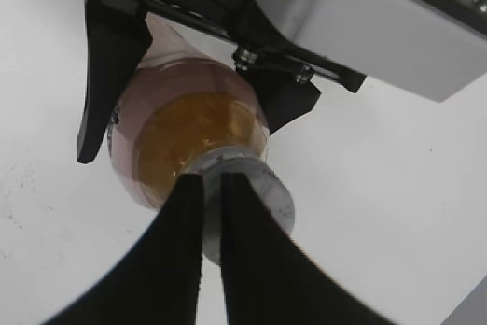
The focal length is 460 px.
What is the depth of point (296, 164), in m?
0.38
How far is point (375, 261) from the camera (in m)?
0.43
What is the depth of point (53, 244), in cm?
34.4
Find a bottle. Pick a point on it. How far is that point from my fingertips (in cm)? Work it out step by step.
Where the fingertips would meet: at (214, 211), depth ≈ 12.1 cm
Bottle: at (190, 116), depth ≈ 14.7 cm
Ahead = object depth - fingertip depth = 14.7 - 12.1 = 2.6 cm
Right of the fingertips ≈ -0.8 cm
Down from the fingertips ≈ -2.5 cm
Distance = √(ahead² + right² + down²) = √(2.6² + (-0.8)² + (-2.5)²) = 3.7 cm
